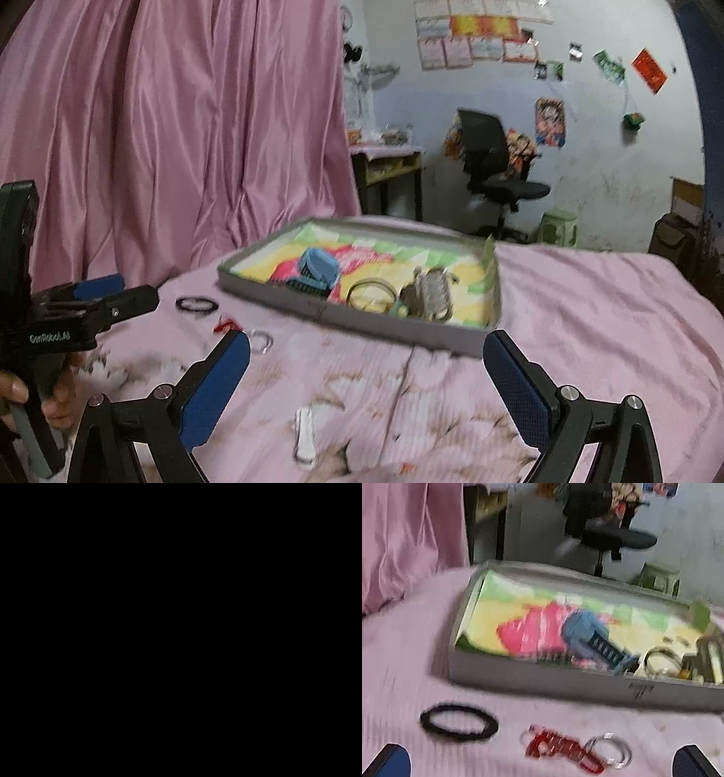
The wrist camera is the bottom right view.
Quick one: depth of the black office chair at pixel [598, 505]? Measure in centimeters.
167.7
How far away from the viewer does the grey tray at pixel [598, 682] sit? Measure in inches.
9.9
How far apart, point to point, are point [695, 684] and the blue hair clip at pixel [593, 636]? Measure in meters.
0.103
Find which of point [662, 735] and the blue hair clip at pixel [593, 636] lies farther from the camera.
blue hair clip at pixel [593, 636]
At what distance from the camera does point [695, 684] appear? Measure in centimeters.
25.8
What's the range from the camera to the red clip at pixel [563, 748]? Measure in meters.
0.199
